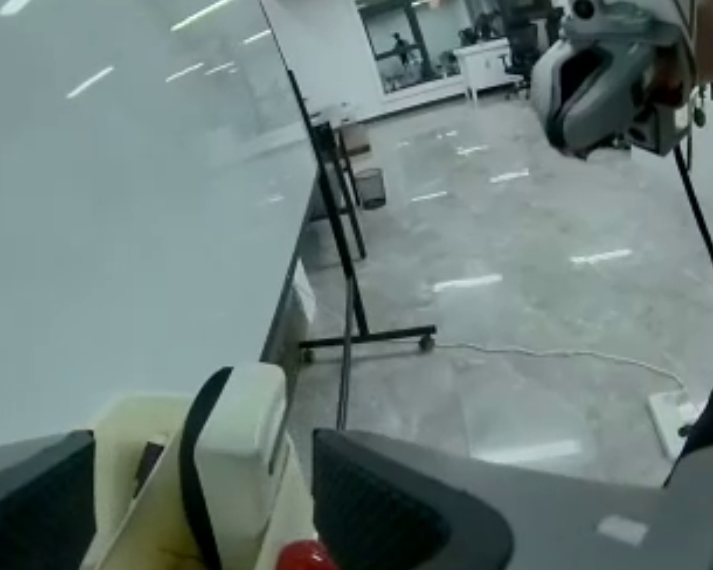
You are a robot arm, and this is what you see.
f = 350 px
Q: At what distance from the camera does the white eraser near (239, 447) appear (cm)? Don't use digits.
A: eleven centimetres
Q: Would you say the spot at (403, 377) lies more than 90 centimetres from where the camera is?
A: yes
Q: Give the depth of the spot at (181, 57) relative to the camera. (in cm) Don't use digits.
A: thirty-three centimetres
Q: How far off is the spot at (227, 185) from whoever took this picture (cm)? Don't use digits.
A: forty-one centimetres
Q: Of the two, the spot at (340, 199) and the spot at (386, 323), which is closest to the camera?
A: the spot at (386, 323)
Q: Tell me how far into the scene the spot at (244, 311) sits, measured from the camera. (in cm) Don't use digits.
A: forty centimetres
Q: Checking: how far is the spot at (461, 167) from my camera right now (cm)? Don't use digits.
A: three hundred thirty-three centimetres
